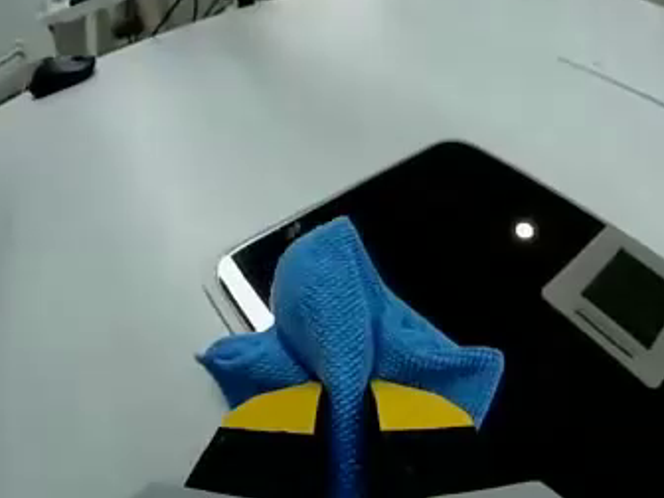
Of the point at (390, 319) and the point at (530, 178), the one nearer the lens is the point at (390, 319).
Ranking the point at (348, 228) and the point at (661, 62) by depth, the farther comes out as the point at (661, 62).
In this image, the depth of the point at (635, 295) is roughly 0.146 meters.
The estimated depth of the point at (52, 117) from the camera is 0.354 meters.
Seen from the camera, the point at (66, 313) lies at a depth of 0.173 meters.
